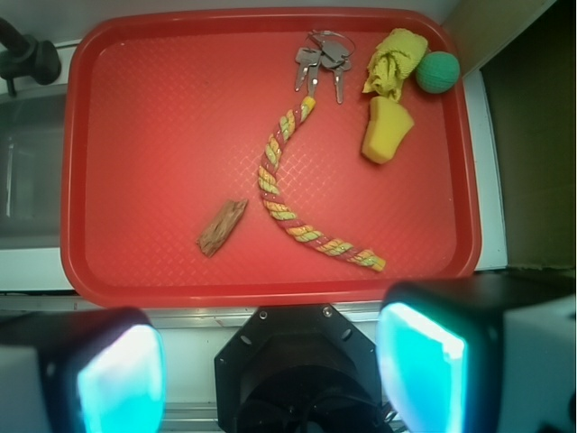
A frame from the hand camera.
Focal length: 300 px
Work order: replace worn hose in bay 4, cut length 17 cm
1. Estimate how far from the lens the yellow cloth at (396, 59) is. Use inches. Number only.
10.4
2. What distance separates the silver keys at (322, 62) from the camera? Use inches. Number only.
11.7
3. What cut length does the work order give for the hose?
The work order gives a cut length of 17 cm.
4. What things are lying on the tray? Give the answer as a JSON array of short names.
["bunch of keys", "crumpled yellow cloth", "green ball", "yellow sponge-like block", "twisted rope", "brown piece that looks like wood or bark"]
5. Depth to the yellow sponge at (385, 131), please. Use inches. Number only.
10.5
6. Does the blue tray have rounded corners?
The tray is red, but yes, its corners are rounded.
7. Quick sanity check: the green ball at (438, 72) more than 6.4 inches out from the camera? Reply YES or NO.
YES
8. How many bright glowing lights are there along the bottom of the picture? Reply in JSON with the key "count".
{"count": 2}
